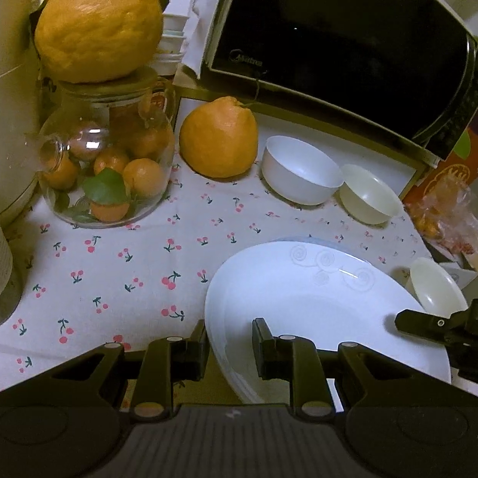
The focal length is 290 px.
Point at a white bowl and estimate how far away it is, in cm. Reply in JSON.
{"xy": [307, 180], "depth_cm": 29.9}
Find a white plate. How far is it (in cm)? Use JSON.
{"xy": [326, 296], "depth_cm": 20.8}
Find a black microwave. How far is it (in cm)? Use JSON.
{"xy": [398, 64], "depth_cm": 25.6}
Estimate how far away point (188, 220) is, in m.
0.270
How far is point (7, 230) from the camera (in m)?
0.201
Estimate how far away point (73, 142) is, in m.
0.188
